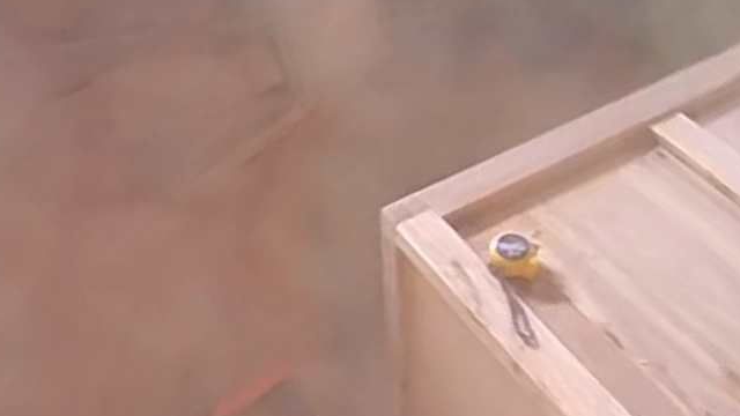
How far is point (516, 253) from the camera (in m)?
1.103
